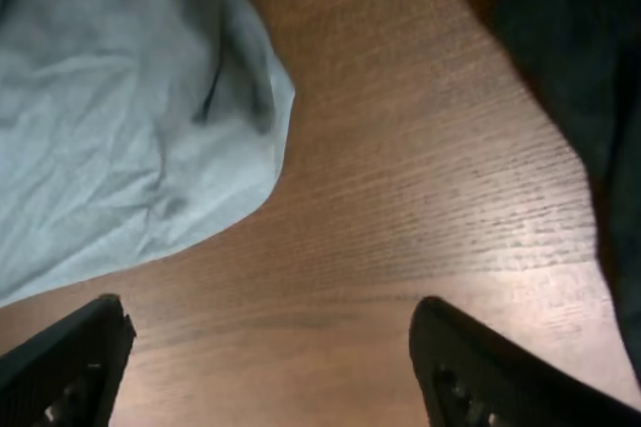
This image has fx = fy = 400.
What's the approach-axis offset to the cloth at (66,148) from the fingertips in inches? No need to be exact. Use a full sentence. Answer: Counting only the direction the gripper points, the cloth at (66,148) is ahead of the jaw tips by 4 inches.
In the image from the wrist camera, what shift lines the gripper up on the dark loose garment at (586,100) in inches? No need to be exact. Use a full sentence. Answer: In the wrist camera view, aligning the jaws with the dark loose garment at (586,100) takes a move of 4 inches to the right and 2 inches up.
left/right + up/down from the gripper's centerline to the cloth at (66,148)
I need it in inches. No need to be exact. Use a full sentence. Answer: The gripper is lined up with the cloth at (66,148) once it moves 4 inches to the left and 1 inch up.
